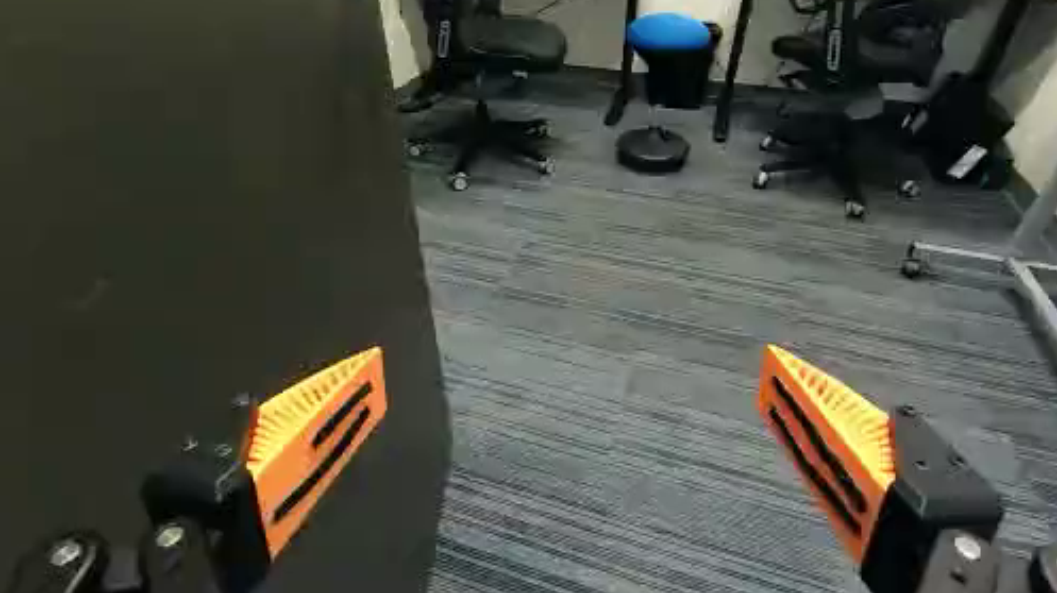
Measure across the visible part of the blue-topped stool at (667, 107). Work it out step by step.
Actual span ≈ 62.5 cm
Edges: (661, 174), (676, 13)
Span in pixels = sqrt((676 - 661)^2 + (174 - 13)^2) = 162 px
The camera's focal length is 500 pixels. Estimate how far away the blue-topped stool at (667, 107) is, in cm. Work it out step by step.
Depth = focal length * actual span / span in pixels = 500 * 62.5 / 162 = 192.9 cm
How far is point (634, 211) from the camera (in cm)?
193.9
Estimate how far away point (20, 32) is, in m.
0.23
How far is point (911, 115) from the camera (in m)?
2.53
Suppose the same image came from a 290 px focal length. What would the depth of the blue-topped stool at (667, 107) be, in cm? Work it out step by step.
Depth = focal length * actual span / span in pixels = 290 * 62.5 / 162 = 111.9 cm
